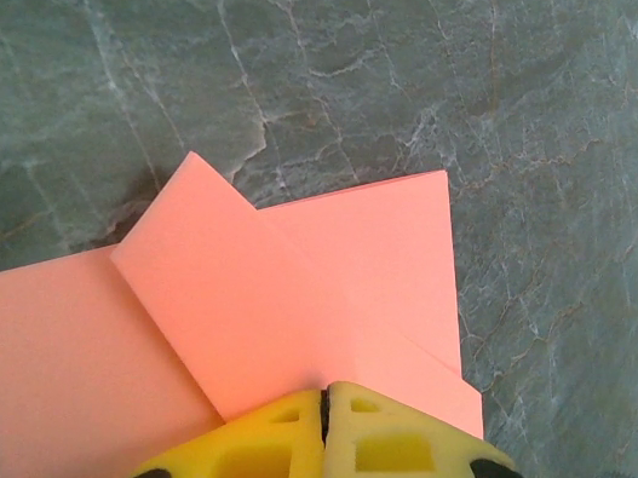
Find the depth of the surface at (346,277). 99 millimetres.
Distance from the surface at (44,49) to the paper at (287,292)? 52 millimetres.
how about the paper at (287,292), is it farther than 60 millimetres from the camera Yes.
Depth-wise, the surface at (592,415) or the surface at (424,213): which comes first? The surface at (424,213).
What's the length of the vector from the surface at (346,277) to the surface at (424,213)? 28 millimetres.
